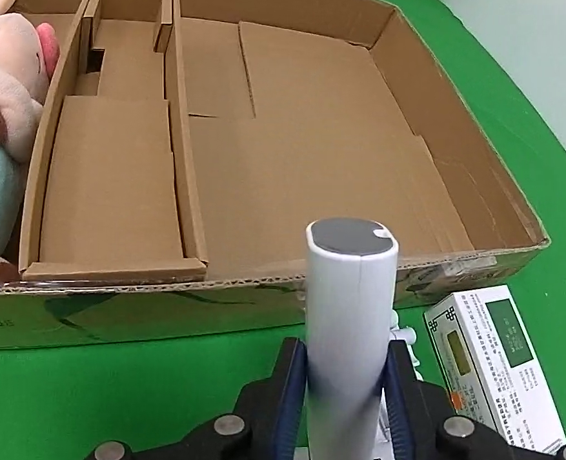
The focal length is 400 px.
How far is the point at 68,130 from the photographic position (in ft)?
0.658

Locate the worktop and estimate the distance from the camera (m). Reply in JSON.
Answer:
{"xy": [83, 411], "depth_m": 0.172}

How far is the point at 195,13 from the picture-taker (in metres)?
0.389

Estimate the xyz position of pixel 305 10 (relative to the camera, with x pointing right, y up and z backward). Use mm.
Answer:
(18, 256, -413)

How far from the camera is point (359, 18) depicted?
43.1 centimetres

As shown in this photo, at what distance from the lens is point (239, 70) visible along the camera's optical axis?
359mm

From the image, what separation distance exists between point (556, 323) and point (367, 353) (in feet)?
1.101

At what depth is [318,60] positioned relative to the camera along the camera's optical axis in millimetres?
409

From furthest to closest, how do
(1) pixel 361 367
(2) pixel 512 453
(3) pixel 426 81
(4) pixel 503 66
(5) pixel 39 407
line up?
(4) pixel 503 66 > (3) pixel 426 81 > (5) pixel 39 407 > (1) pixel 361 367 > (2) pixel 512 453

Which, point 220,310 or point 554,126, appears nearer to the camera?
point 220,310

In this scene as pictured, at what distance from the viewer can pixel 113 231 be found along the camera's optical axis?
0.176 m

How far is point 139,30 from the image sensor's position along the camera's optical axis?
11.59 inches

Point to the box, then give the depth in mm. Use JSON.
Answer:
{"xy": [277, 120], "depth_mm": 330}

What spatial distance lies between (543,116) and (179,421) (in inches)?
31.67

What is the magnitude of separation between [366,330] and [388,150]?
287 millimetres

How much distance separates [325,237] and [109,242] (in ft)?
0.379

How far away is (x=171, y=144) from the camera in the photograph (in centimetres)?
22.2

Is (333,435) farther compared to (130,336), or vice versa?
(130,336)

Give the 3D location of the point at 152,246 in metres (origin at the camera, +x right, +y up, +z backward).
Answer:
(-0.061, -0.007, -0.179)
